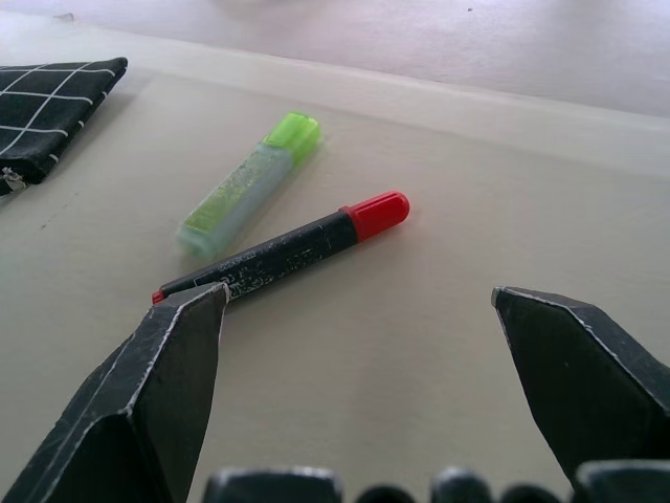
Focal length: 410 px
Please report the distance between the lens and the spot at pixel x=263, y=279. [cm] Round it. 17 centimeters
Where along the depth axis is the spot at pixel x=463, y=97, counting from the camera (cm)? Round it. 23 centimeters
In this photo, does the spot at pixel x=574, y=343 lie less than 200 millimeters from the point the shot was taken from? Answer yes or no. Yes
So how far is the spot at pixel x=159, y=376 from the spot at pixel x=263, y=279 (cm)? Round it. 11 centimeters
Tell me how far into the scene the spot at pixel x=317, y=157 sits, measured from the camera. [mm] 211 millimeters
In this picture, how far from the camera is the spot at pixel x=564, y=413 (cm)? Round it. 7 centimeters
